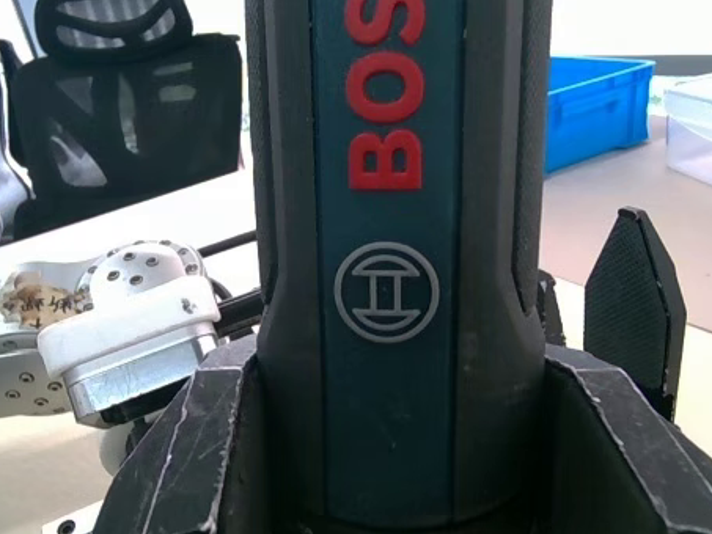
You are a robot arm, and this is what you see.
Between the spot at pixel <5, 487> and the spot at pixel <629, 149>, the nearer to the camera turns out to be the spot at pixel <5, 487>.
The actual distance between the spot at pixel <5, 487> and the spot at pixel <470, 71> is close to 33 centimeters.
The picture puts the spot at pixel <470, 71> at a depth of 6 centimeters.
